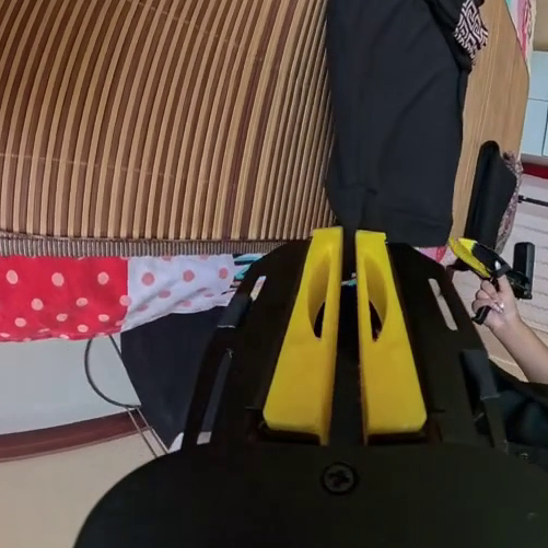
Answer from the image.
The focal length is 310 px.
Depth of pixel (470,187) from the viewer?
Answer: ~65cm
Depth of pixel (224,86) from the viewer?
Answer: ~18cm
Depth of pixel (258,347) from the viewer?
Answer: ~8cm
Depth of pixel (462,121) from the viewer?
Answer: ~48cm
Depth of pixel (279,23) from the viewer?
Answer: ~19cm
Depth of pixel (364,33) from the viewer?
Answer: ~24cm
